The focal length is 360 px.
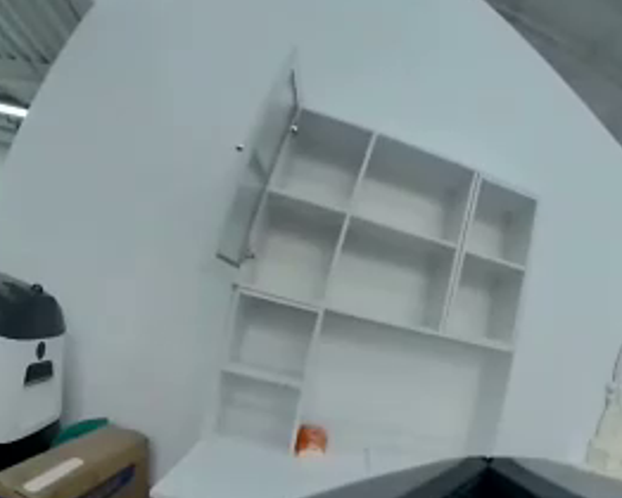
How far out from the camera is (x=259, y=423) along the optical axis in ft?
4.236

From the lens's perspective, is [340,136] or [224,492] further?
[340,136]

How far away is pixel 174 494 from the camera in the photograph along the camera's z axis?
74.9cm

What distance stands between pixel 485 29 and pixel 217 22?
1288mm

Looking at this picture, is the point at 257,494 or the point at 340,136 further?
the point at 340,136

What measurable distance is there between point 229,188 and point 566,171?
1.494 meters

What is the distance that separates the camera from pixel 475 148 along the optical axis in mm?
1449

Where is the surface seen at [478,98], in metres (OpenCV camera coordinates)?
(0.718, -0.732, 1.499)

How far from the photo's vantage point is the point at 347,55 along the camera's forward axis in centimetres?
154.2

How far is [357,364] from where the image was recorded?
51.91 inches

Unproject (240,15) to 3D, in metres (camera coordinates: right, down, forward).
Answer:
(-0.384, -1.028, 1.598)

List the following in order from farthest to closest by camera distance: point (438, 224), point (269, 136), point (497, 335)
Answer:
1. point (438, 224)
2. point (497, 335)
3. point (269, 136)

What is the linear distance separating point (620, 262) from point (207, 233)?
6.189 ft

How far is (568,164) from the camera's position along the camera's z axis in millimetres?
1425

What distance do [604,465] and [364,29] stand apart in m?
2.315

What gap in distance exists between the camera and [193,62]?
1.560 meters

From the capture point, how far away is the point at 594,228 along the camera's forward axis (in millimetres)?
1357

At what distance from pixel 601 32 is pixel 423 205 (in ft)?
15.130

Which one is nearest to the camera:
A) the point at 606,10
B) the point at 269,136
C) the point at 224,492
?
the point at 224,492

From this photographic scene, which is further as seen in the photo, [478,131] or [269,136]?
[478,131]

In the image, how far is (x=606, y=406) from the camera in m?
1.200

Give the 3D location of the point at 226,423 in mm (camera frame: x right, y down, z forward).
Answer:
(-331, 598, 1280)

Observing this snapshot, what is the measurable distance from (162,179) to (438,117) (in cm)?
113.7
